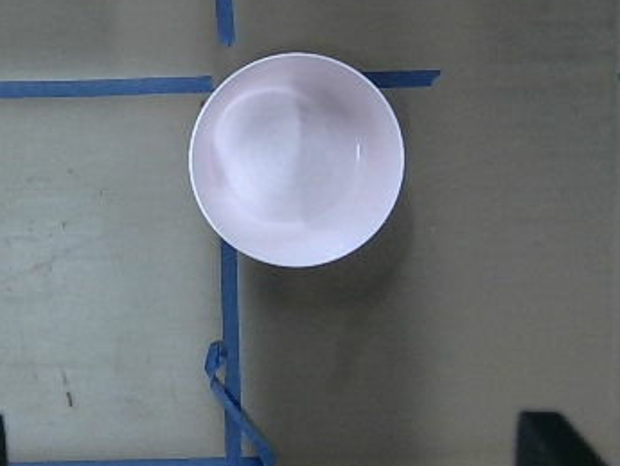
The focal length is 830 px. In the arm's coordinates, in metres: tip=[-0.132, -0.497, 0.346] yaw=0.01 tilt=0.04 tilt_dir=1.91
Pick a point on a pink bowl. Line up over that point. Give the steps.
Pink bowl: at (297, 157)
Going straight down, the gripper lands at: (228, 174)
Gap right in the image ≈ 0.042 m
Gap up in the image ≈ 0.010 m
Image right, in the arm's axes = (cos(yaw), sin(yaw)) = (cos(0.01), sin(0.01)) = (1.000, 0.010)
Image up, in the arm's axes = (-sin(yaw), cos(yaw)) = (-0.010, 1.000)
Move = gap right × image right + gap up × image up = 0.042 × (1.000, 0.010) + 0.010 × (-0.010, 1.000) = (0.042, 0.010) m
New position = tip + move = (-0.132, -0.497) + (0.042, 0.010) = (-0.090, -0.487) m
Length of the move = √(0.042² + 0.010²) = 0.043 m
Lined up before moving (within 0.02 m)? 0.043 ≥ 0.02, so no
